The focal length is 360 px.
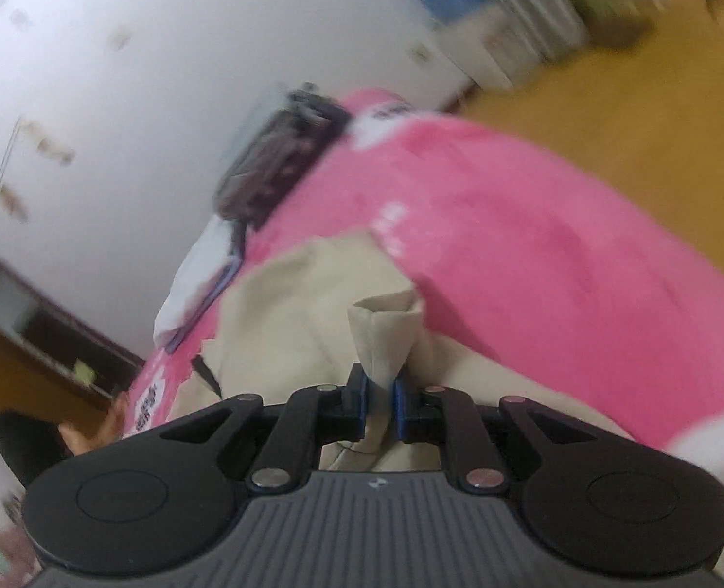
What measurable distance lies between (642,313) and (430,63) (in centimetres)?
155.5

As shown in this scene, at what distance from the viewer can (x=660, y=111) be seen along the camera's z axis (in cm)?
62.3

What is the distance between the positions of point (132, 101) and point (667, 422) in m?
1.749

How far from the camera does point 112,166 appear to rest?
129.4 cm

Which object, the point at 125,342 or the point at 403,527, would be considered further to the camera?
the point at 125,342

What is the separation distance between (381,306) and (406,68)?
1.510 metres

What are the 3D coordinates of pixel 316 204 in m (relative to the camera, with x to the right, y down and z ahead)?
(-0.057, -0.112, 0.447)

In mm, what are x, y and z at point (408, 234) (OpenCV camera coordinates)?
(33, -42, 254)

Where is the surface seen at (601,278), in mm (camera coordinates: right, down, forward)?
(101, -7, 130)

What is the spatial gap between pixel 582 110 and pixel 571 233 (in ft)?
3.489

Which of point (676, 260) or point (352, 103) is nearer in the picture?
point (676, 260)

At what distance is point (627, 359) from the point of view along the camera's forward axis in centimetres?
10.6

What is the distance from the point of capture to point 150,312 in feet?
5.808

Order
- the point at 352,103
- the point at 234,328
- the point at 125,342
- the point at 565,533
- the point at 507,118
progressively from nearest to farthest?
the point at 565,533 → the point at 234,328 → the point at 352,103 → the point at 507,118 → the point at 125,342

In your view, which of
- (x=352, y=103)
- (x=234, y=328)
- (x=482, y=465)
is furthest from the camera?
(x=352, y=103)

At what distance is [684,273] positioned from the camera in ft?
0.330

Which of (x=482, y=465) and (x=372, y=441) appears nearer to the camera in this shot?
(x=482, y=465)

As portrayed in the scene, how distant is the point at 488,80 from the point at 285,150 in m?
1.172

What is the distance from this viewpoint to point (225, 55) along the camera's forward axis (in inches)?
44.77

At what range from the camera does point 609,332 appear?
116 millimetres

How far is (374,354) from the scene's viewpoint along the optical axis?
12.2 cm

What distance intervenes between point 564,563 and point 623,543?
0.035 feet

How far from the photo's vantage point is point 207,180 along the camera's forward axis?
1433 mm
